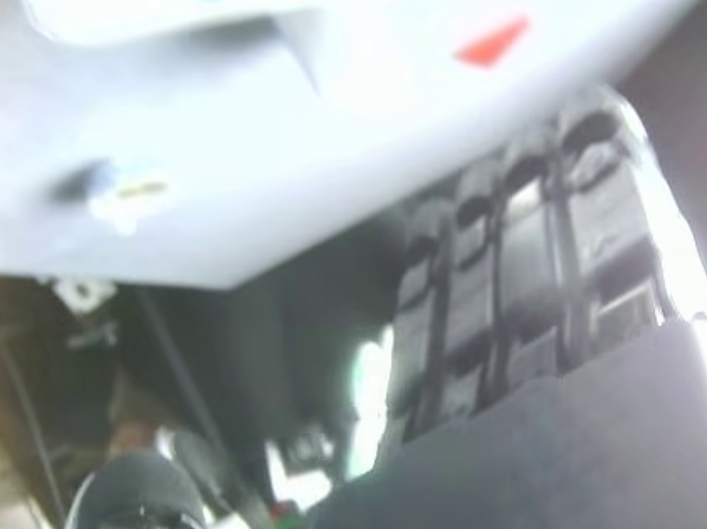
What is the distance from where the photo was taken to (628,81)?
715mm

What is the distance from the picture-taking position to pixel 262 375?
2.592 feet

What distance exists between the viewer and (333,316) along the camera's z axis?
0.81 meters

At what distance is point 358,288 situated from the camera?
813 millimetres
